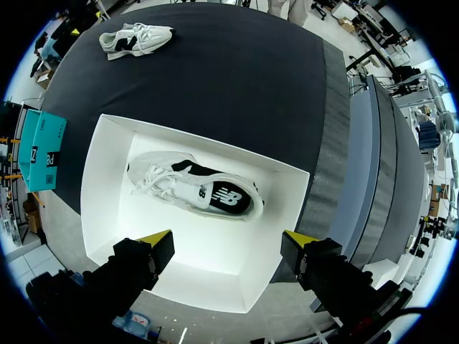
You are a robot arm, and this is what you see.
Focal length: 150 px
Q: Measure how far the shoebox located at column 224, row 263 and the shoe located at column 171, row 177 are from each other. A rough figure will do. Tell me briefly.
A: About 261 millimeters, straight-line.
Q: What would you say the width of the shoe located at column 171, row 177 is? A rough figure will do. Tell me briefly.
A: Approximately 83 millimeters.
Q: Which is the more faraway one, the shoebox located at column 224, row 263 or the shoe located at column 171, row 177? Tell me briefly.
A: the shoebox
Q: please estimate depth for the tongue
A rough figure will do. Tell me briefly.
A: About 258 millimeters.
